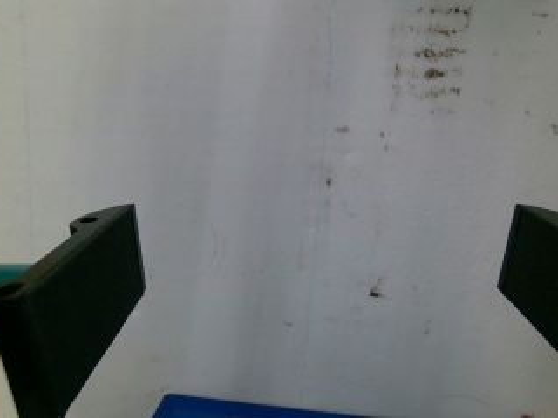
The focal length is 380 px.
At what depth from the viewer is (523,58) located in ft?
0.693

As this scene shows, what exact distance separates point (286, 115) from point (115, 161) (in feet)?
0.349

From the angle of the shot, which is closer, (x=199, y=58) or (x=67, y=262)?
(x=67, y=262)

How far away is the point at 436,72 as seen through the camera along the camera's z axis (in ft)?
0.704

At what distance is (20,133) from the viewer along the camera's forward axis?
0.230m

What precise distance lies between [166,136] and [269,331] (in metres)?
0.137

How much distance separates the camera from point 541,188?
0.222m

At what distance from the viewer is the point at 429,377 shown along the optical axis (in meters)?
0.243

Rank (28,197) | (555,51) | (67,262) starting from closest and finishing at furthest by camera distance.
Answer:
(67,262) < (555,51) < (28,197)

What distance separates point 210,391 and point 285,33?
0.229m

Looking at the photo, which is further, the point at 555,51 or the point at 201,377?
the point at 201,377

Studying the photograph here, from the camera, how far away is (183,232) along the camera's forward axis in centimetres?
23.5

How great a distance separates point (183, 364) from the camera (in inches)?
9.77

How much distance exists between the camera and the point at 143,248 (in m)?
0.238

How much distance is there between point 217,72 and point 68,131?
96mm

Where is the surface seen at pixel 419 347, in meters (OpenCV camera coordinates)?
(0.090, 0.089, 0.240)

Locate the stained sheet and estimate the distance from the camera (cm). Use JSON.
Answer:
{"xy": [285, 157], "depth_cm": 22.5}

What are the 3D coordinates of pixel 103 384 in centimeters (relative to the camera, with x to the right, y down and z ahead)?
(-11.6, 11.6, 25.2)
